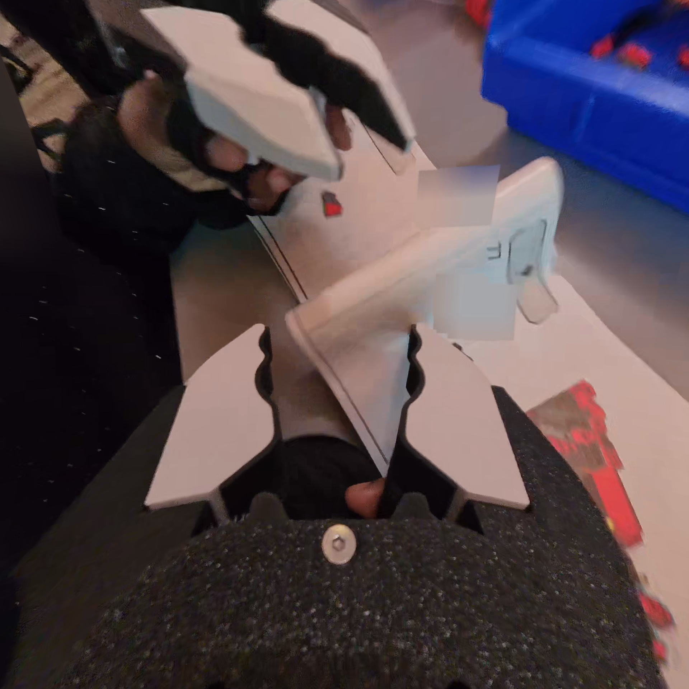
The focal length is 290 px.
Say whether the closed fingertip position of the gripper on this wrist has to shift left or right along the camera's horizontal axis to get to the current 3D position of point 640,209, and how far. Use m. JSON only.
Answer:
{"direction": "right", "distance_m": 0.162}

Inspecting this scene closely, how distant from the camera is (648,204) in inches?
6.13

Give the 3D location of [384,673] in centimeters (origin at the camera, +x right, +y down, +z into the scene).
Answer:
(0.5, 4.3, 3.7)

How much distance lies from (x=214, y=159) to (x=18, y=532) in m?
0.184

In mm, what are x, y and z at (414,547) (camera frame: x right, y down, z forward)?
(12, 35, 49)

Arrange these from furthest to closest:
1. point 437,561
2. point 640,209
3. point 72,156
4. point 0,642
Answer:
1. point 72,156
2. point 640,209
3. point 0,642
4. point 437,561

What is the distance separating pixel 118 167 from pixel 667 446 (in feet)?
1.067

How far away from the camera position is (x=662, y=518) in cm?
11.6

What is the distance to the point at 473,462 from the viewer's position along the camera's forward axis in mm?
67

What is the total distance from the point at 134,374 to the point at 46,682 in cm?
18.5

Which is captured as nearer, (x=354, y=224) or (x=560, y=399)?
(x=560, y=399)

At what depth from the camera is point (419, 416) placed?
7.9 centimetres

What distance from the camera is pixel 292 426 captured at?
0.569ft

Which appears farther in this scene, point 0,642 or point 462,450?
point 0,642

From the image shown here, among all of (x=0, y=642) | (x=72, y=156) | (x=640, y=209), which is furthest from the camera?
(x=72, y=156)

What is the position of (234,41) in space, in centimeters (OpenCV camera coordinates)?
(-3.8, -10.4, 9.9)

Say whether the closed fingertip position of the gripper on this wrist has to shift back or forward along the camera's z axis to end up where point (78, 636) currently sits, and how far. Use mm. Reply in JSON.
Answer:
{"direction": "back", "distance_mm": 101}

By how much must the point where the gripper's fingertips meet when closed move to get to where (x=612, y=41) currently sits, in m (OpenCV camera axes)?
(0.174, -0.186, 0.042)

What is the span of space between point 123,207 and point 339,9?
17.8cm

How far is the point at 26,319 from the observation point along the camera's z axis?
0.159 meters

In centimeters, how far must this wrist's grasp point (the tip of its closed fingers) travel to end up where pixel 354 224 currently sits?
9.5

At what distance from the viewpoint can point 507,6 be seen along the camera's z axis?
0.141 metres

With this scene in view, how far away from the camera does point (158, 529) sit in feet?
0.181

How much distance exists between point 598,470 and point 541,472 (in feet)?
0.311

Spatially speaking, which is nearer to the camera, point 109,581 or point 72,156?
point 109,581

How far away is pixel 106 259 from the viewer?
22.7cm

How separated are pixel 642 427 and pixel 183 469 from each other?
17.9cm
